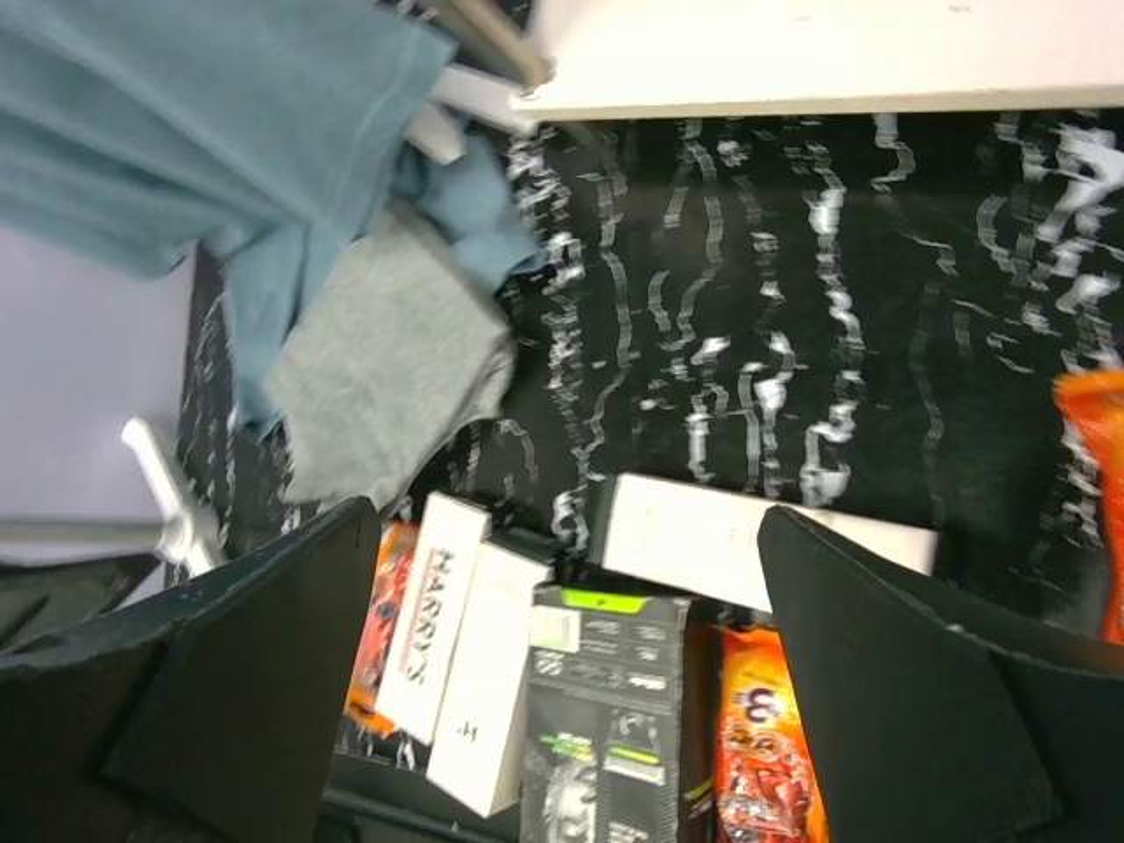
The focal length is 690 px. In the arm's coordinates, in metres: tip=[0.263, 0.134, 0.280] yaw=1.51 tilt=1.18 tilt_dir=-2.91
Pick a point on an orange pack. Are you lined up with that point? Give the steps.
Orange pack: pixel (770, 803)
Where the gripper would land, going straight down: (856, 551)
Offset right in the picture ≈ -0.049 m
Offset up in the picture ≈ -0.126 m
Picture right, in the arm's axes = (cos(yaw), sin(yaw)) = (cos(1.51), sin(1.51)) = (0.061, 0.998)
Picture up, in the arm's axes = (-sin(yaw), cos(yaw)) = (-0.998, 0.061)
Move = offset right × picture right + offset up × picture up = -0.049 × (0.061, 0.998) + (-0.126) × (-0.998, 0.061) = (0.123, -0.057) m
Goal = tip + move = (0.263, 0.134) + (0.123, -0.057) = (0.386, 0.077) m
Length of the move = √(0.123² + (-0.057)²) = 0.136 m
Lined up (within 0.02 m)? 0.136 ≥ 0.02, so no
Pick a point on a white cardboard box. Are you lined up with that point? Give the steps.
White cardboard box: pixel (453, 525)
Where the gripper would land, going straight down: (856, 551)
Offset right in the picture ≈ -0.253 m
Offset up in the picture ≈ 0.025 m
Picture right, in the arm's axes = (cos(yaw), sin(yaw)) = (cos(1.51), sin(1.51)) = (0.061, 0.998)
Picture up, in the arm's axes = (-sin(yaw), cos(yaw)) = (-0.998, 0.061)
Move = offset right × picture right + offset up × picture up = -0.253 × (0.061, 0.998) + 0.025 × (-0.998, 0.061) = (-0.040, -0.251) m
Goal = tip + move = (0.263, 0.134) + (-0.040, -0.251) = (0.223, -0.117) m
Length of the move = √((-0.040)² + (-0.251)²) = 0.254 m
Lined up (within 0.02 m)? 0.254 ≥ 0.02, so no
